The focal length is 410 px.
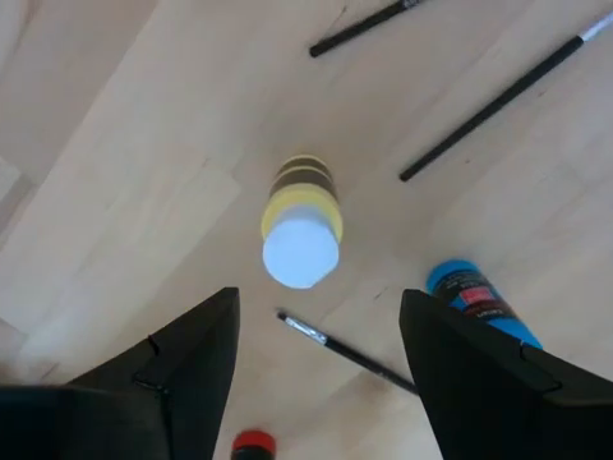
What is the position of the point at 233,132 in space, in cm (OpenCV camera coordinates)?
(-4.1, -5.4, 22.7)

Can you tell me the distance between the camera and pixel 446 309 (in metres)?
0.093

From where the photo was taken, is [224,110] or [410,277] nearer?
[224,110]

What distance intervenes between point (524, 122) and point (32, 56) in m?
0.265

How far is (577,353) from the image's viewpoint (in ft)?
0.912

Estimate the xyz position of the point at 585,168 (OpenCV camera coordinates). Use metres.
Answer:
(0.151, -0.034, 0.233)

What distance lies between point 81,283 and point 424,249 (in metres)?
0.221

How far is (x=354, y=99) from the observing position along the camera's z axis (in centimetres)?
22.1

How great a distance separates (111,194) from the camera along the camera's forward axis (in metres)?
0.240

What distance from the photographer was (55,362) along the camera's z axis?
0.940 feet

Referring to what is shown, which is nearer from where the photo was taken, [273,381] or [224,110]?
[224,110]

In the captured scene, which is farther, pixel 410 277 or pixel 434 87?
pixel 410 277

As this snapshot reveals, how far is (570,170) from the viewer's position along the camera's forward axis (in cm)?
23.4

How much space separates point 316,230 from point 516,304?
0.184 meters

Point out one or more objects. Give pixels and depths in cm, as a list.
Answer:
- yellow paint bottle [302, 237]: 14.2 cm
- blue bottle [478, 302]: 21.1 cm

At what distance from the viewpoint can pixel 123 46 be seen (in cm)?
21.1

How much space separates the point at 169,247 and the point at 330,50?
0.147m

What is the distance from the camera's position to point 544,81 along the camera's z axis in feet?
0.713
